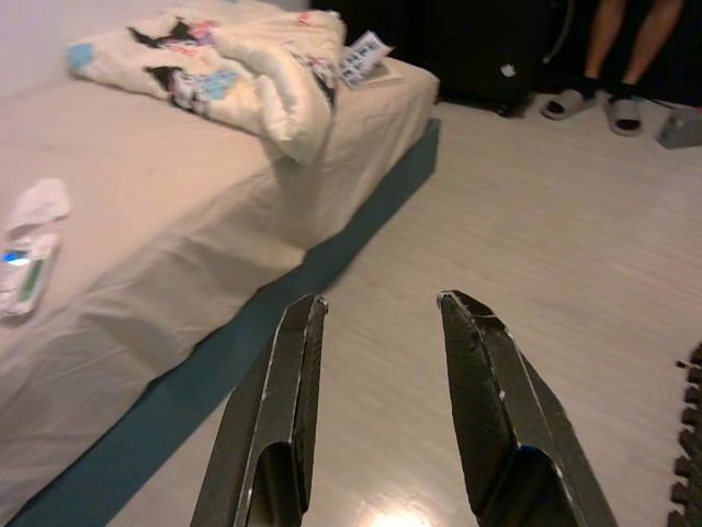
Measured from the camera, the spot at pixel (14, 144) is 83.5 centimeters away.
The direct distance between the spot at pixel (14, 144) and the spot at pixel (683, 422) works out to 139.5 centimeters.
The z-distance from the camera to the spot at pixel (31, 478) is 59.0 centimeters.
